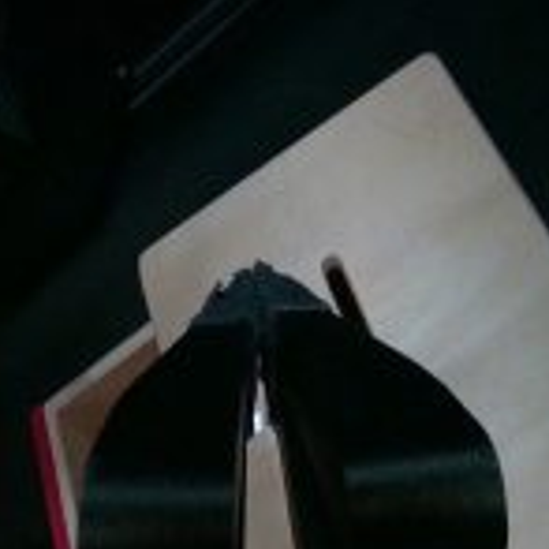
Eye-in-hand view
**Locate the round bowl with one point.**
not in this picture

**Can you tell how far point [341, 479] is from the camera?**
0.076 metres

**Which is closer to the camera if you compare point [494, 379] and point [162, 517]?**
point [162, 517]

**Where in the image do you see a cream panel, and how far from the camera (in metres)?**
[438, 311], 0.225 metres

